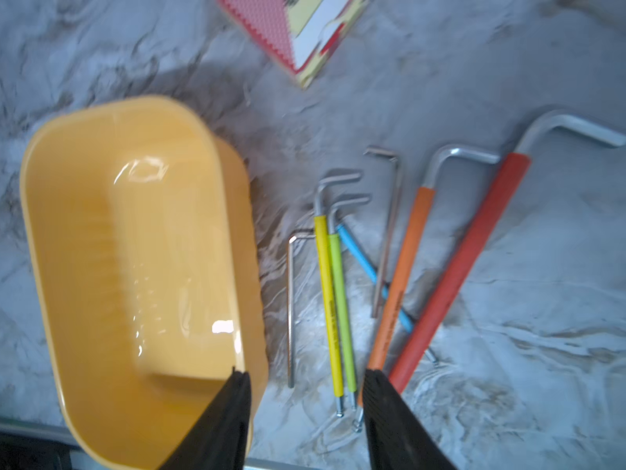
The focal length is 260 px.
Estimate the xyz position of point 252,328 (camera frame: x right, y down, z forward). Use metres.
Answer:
(-0.044, 0.063, 0.192)

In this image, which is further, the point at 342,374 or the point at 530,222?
the point at 342,374

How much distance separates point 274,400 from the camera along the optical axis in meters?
0.239

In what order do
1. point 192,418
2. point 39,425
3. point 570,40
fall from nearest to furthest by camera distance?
point 570,40, point 192,418, point 39,425

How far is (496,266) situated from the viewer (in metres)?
0.189

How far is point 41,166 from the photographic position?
180 mm

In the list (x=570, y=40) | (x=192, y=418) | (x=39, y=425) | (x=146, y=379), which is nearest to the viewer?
(x=570, y=40)

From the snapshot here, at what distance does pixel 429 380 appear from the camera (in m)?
0.209

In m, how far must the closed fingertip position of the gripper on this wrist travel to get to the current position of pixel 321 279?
0.112

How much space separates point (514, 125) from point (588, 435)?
0.209 metres

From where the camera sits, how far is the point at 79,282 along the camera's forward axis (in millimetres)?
208

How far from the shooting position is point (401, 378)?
0.638ft

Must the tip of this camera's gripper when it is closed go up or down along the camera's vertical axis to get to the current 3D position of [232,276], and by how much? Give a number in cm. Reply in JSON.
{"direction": "up", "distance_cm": 2.6}

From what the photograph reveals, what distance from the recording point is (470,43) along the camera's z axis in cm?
17.5

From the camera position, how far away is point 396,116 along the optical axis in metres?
0.190

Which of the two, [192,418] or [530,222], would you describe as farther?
[192,418]

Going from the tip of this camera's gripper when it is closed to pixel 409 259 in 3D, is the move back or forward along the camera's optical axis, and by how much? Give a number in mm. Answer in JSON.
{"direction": "forward", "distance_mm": 93}

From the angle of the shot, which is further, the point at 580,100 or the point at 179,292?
the point at 179,292

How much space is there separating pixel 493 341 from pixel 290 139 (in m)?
0.208

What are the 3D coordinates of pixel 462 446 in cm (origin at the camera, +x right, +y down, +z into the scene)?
(11.7, 15.4, 20.9)

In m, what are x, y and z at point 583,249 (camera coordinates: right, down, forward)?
(0.178, 0.009, 0.176)

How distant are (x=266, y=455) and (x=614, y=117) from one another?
358mm

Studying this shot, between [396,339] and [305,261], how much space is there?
92mm

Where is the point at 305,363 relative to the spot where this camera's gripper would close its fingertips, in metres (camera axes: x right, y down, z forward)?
(-0.006, 0.054, 0.133)

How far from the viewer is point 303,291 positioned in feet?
0.726

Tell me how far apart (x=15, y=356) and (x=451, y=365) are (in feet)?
1.546

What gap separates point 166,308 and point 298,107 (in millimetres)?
205
